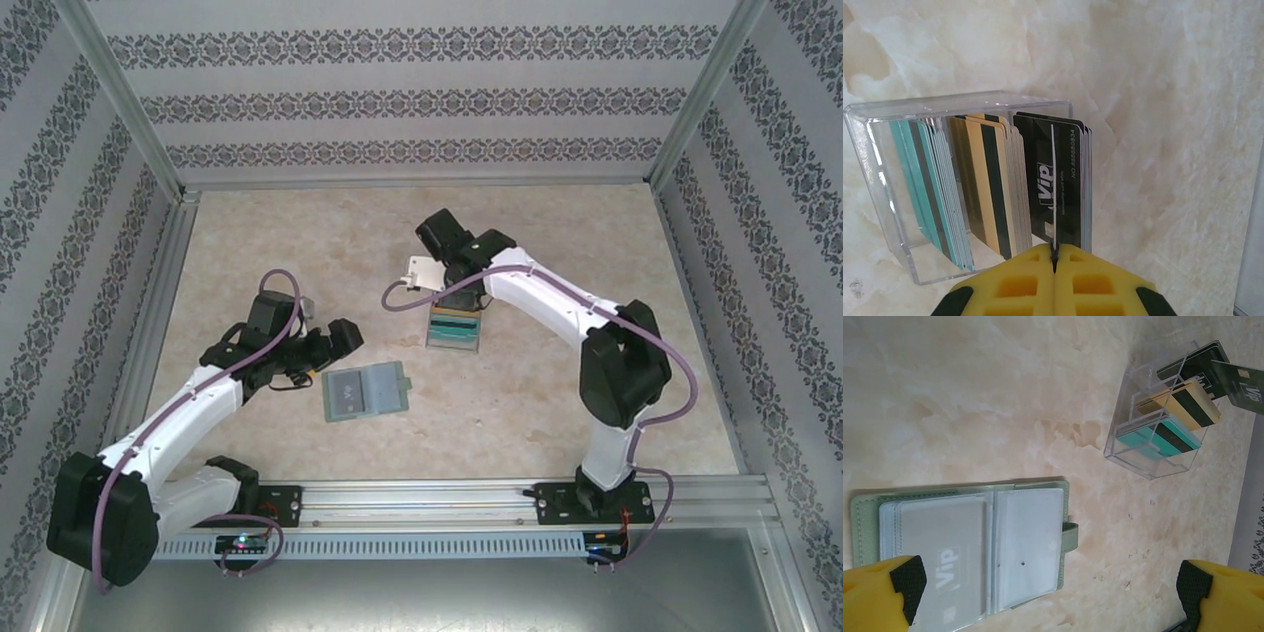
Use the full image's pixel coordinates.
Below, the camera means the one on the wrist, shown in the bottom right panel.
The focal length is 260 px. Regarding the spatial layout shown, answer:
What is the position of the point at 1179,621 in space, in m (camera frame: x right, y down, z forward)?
(0.241, 0.269, 0.474)

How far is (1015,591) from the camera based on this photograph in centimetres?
20.9

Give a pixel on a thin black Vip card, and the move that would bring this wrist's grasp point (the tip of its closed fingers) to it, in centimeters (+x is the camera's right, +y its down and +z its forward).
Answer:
[1241,385], offset (17.8, -11.9, 14.4)

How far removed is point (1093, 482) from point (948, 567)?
0.16 metres

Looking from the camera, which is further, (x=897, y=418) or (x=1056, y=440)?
(x=1056, y=440)

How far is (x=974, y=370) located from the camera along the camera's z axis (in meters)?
0.17

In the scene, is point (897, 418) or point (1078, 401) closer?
point (897, 418)

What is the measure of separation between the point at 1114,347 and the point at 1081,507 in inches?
6.45

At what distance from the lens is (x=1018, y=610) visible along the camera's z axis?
22.3 cm

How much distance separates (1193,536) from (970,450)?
0.44m

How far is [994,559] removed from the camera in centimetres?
19.2

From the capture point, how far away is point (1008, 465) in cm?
19.8

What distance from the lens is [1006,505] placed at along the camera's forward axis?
7.66 inches

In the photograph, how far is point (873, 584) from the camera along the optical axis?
2.74 inches

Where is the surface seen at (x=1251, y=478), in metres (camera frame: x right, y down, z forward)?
(0.507, 0.005, 0.642)

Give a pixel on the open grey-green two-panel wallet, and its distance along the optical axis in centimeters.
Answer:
(974, 546), 18.0 centimeters

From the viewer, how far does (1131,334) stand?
0.27 m

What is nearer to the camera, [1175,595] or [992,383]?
[992,383]

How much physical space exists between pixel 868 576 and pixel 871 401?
10.4 cm
